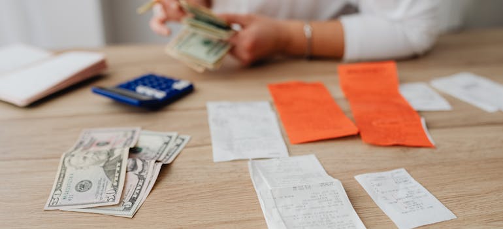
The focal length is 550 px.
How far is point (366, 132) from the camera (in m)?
0.655
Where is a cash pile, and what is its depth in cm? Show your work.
Position in the image: (112, 169)
Endpoints: (45, 206), (187, 135)
Span in the image = sqrt((187 - 45)**2 + (206 - 135)**2) = 159 px
Physical span ~ 16.5 cm
Depth = focal length * physical span / span in the image = 550 * 16.5 / 159 = 57.1 cm
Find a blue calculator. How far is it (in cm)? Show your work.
Position in the image: (147, 91)
Endpoints: (94, 92), (193, 88)
Span in the image = sqrt((193 - 94)**2 + (92 - 88)**2) = 99 px
Physical span ~ 13.1 cm
Depth = focal length * physical span / span in the image = 550 * 13.1 / 99 = 72.8 cm
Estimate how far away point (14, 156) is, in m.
0.609
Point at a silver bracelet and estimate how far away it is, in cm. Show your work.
Position in the image: (308, 39)
Endpoints: (308, 21), (309, 58)
Span in the image = sqrt((309 - 308)**2 + (58 - 21)**2) = 37 px
Physical span ~ 5.8 cm
Depth = focal length * physical span / span in the image = 550 * 5.8 / 37 = 86.2 cm
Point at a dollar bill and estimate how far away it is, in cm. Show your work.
Position in the image: (130, 190)
Endpoints: (105, 214), (155, 161)
Span in the image = sqrt((155 - 105)**2 + (214 - 161)**2) = 73 px
Physical span ~ 7.3 cm
Depth = focal length * physical span / span in the image = 550 * 7.3 / 73 = 55.0 cm
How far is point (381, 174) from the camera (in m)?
0.581
